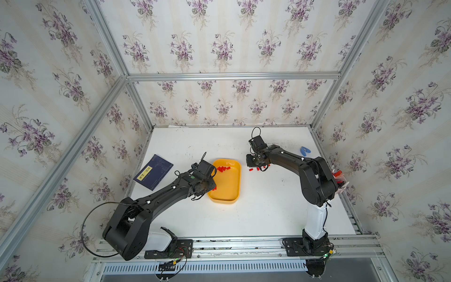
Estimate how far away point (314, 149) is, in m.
1.112
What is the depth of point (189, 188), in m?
0.582
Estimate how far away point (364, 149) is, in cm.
86.4
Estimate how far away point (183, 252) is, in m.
0.736
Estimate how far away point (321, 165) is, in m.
0.539
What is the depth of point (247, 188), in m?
0.941
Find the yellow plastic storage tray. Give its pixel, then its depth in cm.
(228, 191), 91.2 cm
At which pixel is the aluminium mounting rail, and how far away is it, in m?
(351, 247), 0.763 m
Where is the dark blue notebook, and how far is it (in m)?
(154, 171), 0.982 m
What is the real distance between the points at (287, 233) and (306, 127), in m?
0.760
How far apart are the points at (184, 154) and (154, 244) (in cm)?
58.5
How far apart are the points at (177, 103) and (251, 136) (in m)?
0.589
